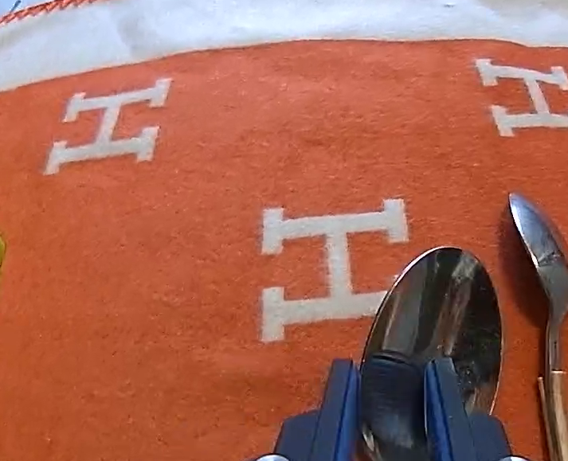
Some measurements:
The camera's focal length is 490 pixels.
Depth reading at pixel <311, 355>?

Roughly 131 millimeters.

Taking pixel <406, 298> as the reference, how far behind it is pixel <392, 22> in depth?

Roughly 84 millimeters.

Estimate, in the real 3D scene, the distance from pixel <283, 11> to pixel <311, 355>.

Roughly 163 millimeters.

Which one is closer up, pixel <237, 41> or pixel <495, 353>?

Pixel <495, 353>.

How far are pixel <392, 22> and pixel <495, 353> from each other?

Roughly 158 millimeters.

